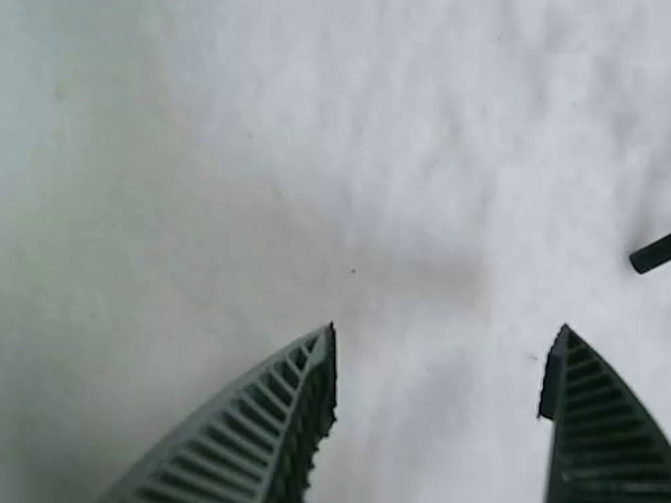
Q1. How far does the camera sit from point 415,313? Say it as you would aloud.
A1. one hundred thirty-nine millimetres

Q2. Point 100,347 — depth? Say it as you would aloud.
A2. one hundred fifty-four millimetres

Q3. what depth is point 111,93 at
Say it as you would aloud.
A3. one hundred forty-five millimetres

